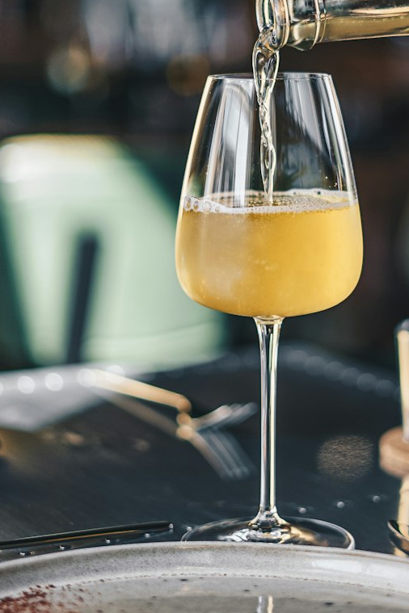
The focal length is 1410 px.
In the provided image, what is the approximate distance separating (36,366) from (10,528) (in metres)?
1.31

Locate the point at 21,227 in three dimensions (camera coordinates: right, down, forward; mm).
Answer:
(-289, -126, 2237)

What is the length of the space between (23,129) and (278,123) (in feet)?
11.9

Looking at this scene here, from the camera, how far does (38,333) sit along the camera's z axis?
7.29 ft

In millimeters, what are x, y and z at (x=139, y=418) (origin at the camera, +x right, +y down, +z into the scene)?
(-54, 93, 1183)

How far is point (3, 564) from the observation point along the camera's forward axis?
28.1 inches

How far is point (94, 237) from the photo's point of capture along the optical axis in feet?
7.36

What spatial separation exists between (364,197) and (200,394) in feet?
9.07

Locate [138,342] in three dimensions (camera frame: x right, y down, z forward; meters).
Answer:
(-0.11, 0.06, 2.30)

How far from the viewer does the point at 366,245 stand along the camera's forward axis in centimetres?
446

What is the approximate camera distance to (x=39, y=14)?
5.66 m

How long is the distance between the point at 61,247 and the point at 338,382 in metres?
1.01

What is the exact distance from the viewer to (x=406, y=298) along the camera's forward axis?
4730 mm

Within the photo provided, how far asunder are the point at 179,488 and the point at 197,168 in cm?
24

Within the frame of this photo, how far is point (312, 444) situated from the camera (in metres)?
1.10

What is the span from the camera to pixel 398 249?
4286 mm

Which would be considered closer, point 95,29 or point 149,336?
point 149,336

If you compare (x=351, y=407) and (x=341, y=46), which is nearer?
(x=351, y=407)

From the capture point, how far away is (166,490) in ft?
3.22

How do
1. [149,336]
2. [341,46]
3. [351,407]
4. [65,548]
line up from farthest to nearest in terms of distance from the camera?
1. [341,46]
2. [149,336]
3. [351,407]
4. [65,548]

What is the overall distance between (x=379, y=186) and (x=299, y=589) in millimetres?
3331

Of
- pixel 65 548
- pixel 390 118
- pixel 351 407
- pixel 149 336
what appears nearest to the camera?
pixel 65 548

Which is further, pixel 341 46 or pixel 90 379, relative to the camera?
pixel 341 46
